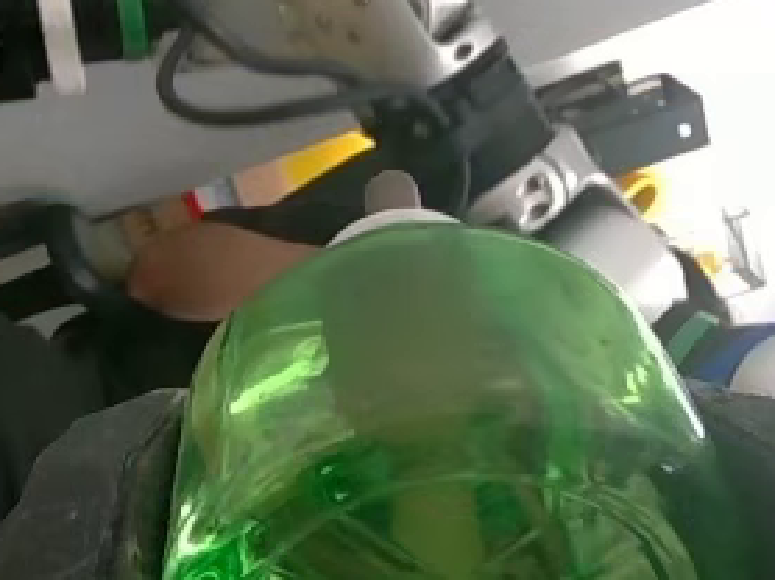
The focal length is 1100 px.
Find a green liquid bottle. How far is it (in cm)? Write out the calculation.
Location: (453, 570)
Edge pixels: (176, 485), (740, 559)
Span in pixels = √((740 − 176)² + (559 − 485)²) = 569 px
Real span ≈ 4.0 cm
Depth = focal length × real span ÷ span in pixels = 1100 × 4.0 ÷ 569 = 7.7 cm
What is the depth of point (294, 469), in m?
0.073
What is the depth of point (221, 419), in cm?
8.3
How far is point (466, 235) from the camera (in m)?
0.094
